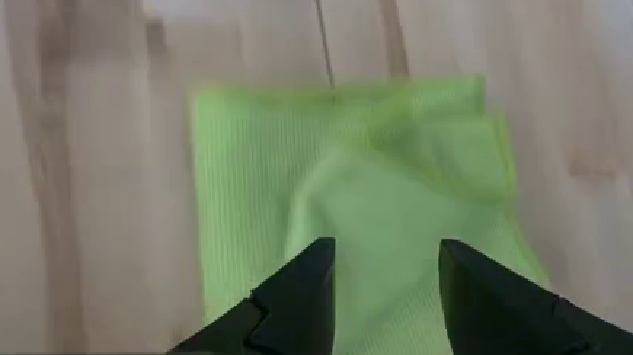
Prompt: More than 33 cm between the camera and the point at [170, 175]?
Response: Nope.

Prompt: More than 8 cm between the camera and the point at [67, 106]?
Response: Yep.

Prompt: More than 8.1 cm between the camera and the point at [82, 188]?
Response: Yep.

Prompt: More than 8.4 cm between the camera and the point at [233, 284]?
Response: Yep.

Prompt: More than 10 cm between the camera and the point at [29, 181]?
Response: Yep.

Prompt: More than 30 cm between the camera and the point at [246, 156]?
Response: Nope.

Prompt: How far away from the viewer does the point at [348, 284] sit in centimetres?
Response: The depth is 21.2 cm.

